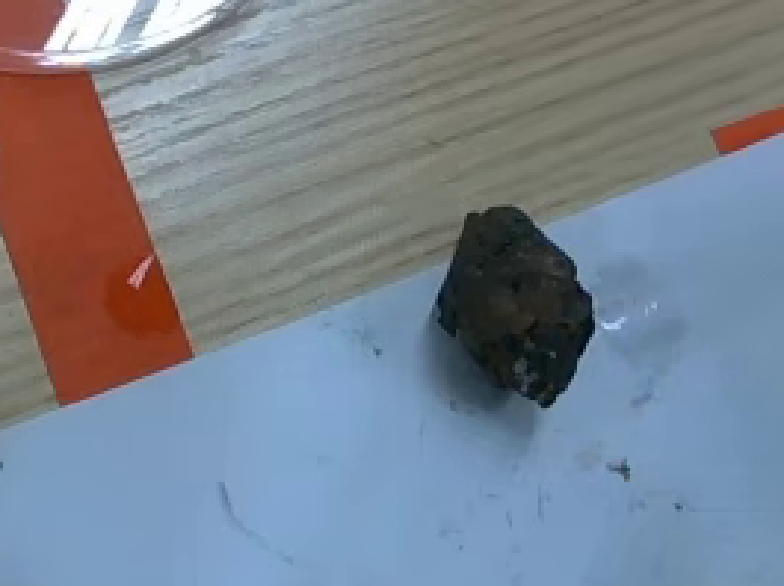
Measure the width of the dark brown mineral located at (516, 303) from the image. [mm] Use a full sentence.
The real width of the dark brown mineral located at (516, 303) is roughly 24 mm.
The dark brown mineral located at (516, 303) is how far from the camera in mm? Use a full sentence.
The dark brown mineral located at (516, 303) is at a depth of 164 mm.
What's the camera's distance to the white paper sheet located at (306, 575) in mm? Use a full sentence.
The white paper sheet located at (306, 575) sits 160 mm from the camera.
